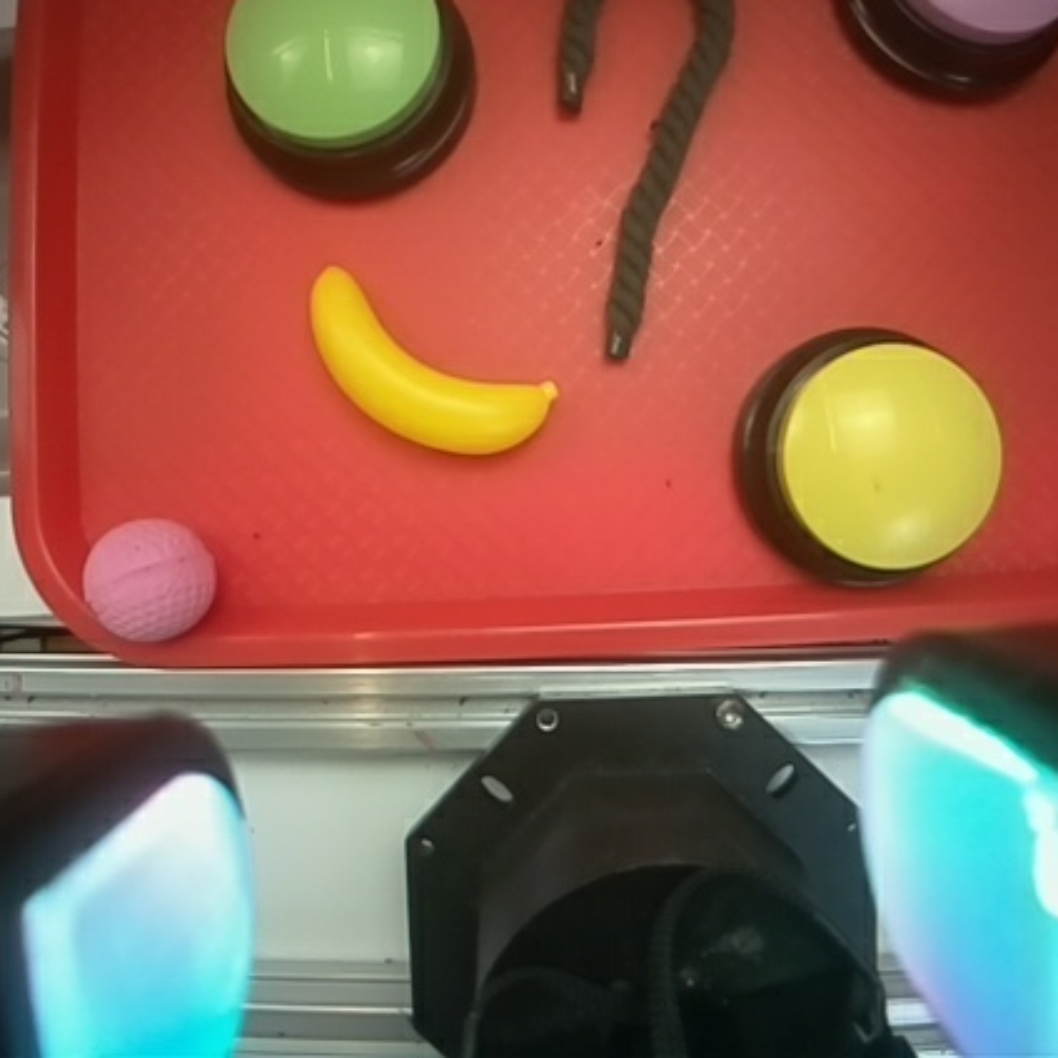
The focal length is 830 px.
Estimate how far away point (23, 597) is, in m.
0.304
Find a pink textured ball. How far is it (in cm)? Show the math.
Location: (150, 580)
Opposite edges: (83, 581), (215, 581)
Apparent span = 215 - 83 = 132 px
Physical span ≈ 4.1 cm
Distance = focal length * physical span / apparent span = 830 * 4.1 / 132 = 25.8 cm
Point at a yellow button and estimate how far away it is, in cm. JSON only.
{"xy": [884, 457], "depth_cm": 26.1}
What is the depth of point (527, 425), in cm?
28.8
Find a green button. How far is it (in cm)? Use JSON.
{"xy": [335, 43], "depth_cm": 26.6}
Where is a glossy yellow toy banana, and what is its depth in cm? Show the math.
Location: (425, 373)
Opposite edges: (311, 320), (528, 438)
Apparent span = sqrt((528 - 311)^2 + (438 - 320)^2) = 247 px
Physical span ≈ 8.6 cm
Distance = focal length * physical span / apparent span = 830 * 8.6 / 247 = 28.9 cm
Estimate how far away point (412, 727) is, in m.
0.298
